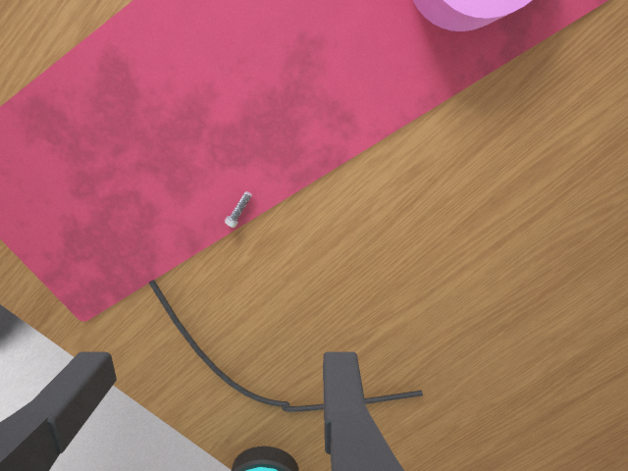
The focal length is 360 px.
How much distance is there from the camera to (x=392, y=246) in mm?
376

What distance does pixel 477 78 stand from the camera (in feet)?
1.05

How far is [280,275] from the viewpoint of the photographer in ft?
1.27

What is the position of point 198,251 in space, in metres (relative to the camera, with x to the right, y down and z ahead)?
(-0.120, 0.017, 0.375)

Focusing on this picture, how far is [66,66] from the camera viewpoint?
1.038ft

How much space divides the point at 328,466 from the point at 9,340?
61.30 inches

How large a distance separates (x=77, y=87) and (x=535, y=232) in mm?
461

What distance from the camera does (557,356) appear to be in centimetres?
42.2

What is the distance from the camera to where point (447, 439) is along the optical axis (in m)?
0.47

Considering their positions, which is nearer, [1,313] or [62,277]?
[62,277]

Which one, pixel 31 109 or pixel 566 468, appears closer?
pixel 31 109

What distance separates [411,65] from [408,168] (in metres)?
0.09

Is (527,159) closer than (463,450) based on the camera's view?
Yes

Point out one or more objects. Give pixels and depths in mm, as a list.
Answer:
- bolt (237,210): 350 mm

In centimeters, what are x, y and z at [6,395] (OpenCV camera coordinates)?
(-130.3, 67.9, 152.2)

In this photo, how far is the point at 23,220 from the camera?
0.36 metres

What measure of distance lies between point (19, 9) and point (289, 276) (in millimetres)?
335

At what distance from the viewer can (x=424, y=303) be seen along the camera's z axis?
0.40 m
